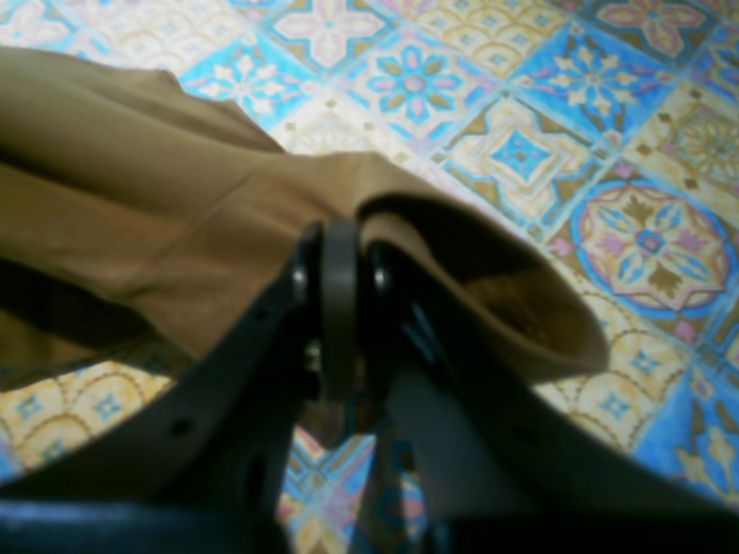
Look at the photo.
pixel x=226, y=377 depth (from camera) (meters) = 0.07
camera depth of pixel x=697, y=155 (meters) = 0.27
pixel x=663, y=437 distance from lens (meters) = 0.21
